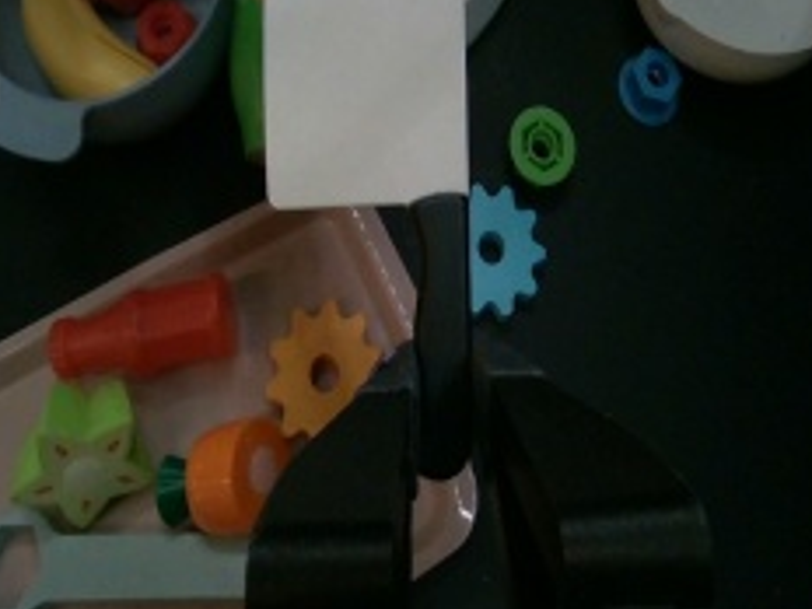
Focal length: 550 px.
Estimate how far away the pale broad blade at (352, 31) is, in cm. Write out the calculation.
Actual size ≈ 4.2 cm
Edges: (264, 31), (463, 31)
Apparent size = 463 − 264 = 199 px
Depth = focal length × actual size / apparent size = 550 × 4.2 / 199 = 11.6 cm
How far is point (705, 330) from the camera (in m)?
0.286
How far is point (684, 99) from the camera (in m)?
0.324
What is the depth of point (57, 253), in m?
0.285
